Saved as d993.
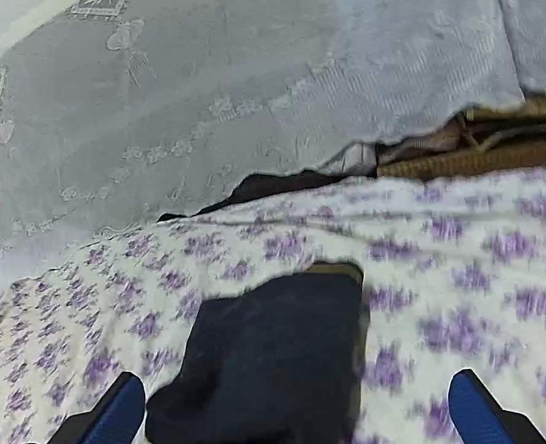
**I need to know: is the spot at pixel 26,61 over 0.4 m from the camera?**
Yes

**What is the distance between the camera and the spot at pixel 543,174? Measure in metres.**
0.449 m

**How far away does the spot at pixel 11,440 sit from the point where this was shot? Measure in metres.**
0.312 m

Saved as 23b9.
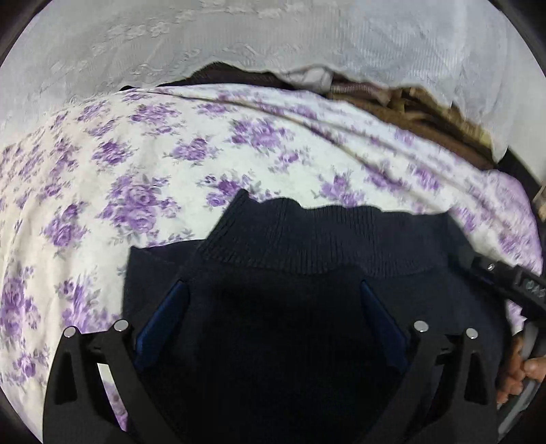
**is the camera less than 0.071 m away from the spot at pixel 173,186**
No

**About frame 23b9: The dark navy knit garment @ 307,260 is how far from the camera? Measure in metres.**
0.129 m

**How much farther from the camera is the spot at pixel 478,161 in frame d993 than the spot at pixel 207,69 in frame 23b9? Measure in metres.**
0.263 m

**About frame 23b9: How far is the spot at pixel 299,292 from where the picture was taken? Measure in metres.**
0.117 m

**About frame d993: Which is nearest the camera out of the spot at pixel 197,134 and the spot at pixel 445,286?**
The spot at pixel 445,286

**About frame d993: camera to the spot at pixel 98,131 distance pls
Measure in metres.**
0.793 m

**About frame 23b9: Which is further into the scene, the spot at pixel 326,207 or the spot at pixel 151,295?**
The spot at pixel 326,207

